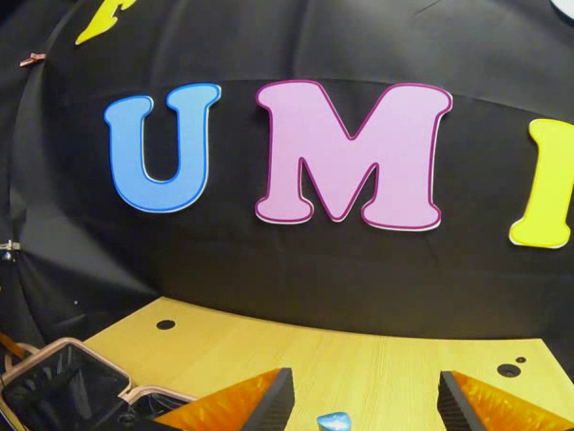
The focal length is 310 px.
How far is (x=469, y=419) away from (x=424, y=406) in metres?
0.475

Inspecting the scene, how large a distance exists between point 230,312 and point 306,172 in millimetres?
463

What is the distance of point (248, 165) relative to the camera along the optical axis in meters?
0.613

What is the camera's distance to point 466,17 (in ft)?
1.365

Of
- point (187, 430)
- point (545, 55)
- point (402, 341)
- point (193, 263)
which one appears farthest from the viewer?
point (193, 263)

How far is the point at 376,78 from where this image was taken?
504 mm

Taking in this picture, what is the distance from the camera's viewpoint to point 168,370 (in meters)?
0.543

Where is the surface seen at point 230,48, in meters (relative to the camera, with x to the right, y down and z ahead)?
(-0.148, -0.408, 0.570)

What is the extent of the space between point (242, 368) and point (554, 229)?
29.21 inches

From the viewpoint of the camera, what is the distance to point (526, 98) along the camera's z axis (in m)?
0.417

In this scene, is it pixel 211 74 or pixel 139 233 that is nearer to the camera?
pixel 211 74

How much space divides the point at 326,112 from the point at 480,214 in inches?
14.62

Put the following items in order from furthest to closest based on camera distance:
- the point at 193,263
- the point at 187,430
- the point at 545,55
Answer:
the point at 193,263, the point at 545,55, the point at 187,430

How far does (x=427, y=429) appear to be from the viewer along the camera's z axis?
34.4cm

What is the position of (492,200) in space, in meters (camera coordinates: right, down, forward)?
(0.388, -0.041, 0.485)

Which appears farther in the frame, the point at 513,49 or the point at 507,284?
the point at 507,284

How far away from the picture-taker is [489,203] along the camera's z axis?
48.8 centimetres

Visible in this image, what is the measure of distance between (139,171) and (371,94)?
543 mm

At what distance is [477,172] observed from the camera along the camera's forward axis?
1.589ft

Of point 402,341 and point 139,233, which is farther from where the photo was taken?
point 139,233

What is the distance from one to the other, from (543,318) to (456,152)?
507 millimetres

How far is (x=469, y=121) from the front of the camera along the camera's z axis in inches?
18.43

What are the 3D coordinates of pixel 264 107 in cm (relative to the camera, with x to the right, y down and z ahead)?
(-5.4, -24.2, 57.3)
